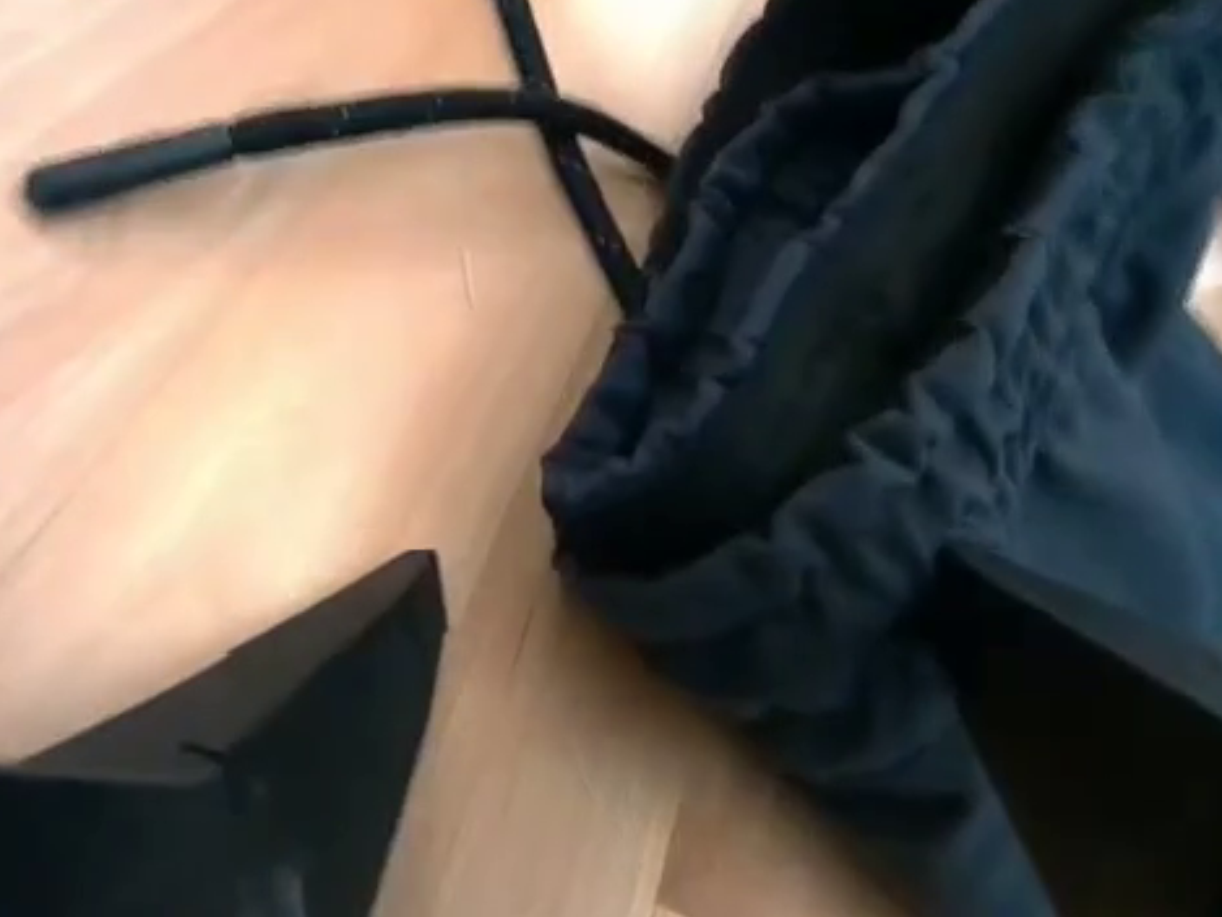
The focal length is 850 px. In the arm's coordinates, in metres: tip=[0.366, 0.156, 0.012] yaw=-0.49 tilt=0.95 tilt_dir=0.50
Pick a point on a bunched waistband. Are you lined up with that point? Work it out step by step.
Bunched waistband: at (837, 483)
Going straight down, the gripper lands at: (684, 601)
Error right in the image ≈ 0.001 m
Error up in the image ≈ 0.009 m
Image right, in the arm's axes = (cos(yaw), sin(yaw)) = (cos(-0.49), sin(-0.49)) = (0.882, -0.471)
Image up, in the arm's axes = (-sin(yaw), cos(yaw)) = (0.471, 0.882)
Move = error right * image right + error up * image up = 0.001 * (0.882, -0.471) + 0.009 * (0.471, 0.882) = (0.005, 0.007) m
Target = tip + move = (0.366, 0.156) + (0.005, 0.007) = (0.371, 0.163) m
Distance to move = sqrt(0.005^2 + 0.007^2) = 0.009 m
Lined up (within 0.02 m)? 0.009 < 0.02, so yes
